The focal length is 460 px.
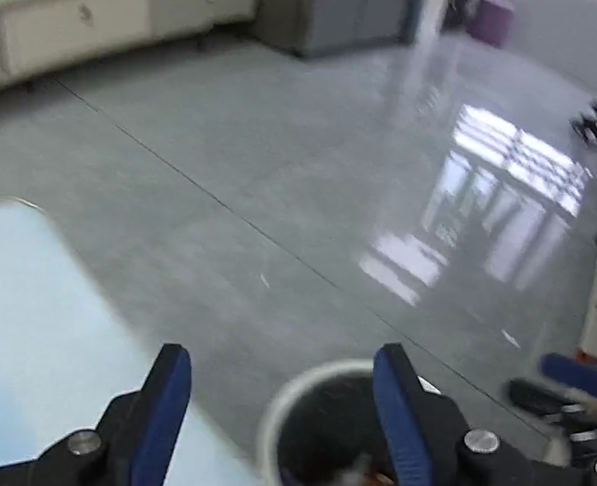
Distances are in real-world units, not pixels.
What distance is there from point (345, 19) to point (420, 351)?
67.94 inches

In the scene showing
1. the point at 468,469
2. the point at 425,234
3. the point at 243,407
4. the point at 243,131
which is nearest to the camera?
the point at 468,469

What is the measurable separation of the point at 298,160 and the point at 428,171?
44.8 centimetres

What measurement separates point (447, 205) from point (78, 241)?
1.044m

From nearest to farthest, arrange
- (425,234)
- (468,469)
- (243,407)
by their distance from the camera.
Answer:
(468,469) → (243,407) → (425,234)

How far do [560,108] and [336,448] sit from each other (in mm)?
2639

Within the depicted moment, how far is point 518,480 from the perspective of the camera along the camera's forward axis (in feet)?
0.212

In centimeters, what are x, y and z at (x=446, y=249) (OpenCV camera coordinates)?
(40.3, 1.8, 120.7)

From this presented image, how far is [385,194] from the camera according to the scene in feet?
4.378

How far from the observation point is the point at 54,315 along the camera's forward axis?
0.967 feet

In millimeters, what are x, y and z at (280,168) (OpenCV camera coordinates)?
(-52, -218, 1340)

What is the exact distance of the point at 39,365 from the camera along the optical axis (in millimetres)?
264

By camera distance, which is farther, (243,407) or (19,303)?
(243,407)

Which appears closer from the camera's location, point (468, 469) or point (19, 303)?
point (468, 469)

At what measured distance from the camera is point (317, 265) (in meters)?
1.075

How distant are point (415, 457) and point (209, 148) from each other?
1348mm

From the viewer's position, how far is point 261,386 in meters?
0.817

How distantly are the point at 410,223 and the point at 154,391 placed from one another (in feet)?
4.015

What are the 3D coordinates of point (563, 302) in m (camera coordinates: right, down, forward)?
(0.745, 0.169, 1.134)

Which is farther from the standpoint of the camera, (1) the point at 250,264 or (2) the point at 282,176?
(2) the point at 282,176

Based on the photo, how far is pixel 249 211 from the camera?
3.851 ft

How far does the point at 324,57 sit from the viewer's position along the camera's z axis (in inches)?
83.01

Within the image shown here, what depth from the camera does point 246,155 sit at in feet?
4.437
